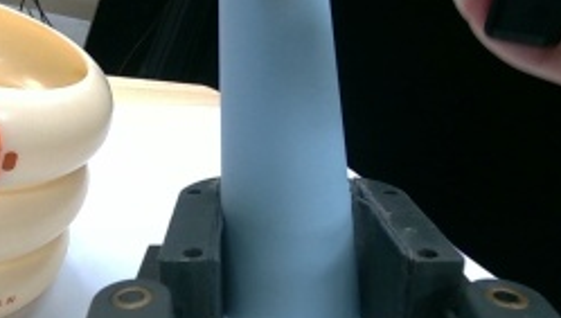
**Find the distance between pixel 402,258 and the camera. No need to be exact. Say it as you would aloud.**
Seventy-eight millimetres

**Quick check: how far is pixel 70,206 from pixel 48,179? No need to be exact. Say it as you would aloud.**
Twenty-four millimetres

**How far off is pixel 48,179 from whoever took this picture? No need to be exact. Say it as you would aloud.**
One hundred fifty-six millimetres

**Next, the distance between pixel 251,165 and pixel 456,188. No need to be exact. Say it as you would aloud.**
Eight hundred forty-six millimetres

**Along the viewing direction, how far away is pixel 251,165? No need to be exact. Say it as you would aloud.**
Ninety millimetres

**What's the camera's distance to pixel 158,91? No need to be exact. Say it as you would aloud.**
Four hundred ninety-three millimetres

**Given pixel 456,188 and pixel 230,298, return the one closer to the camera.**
Pixel 230,298

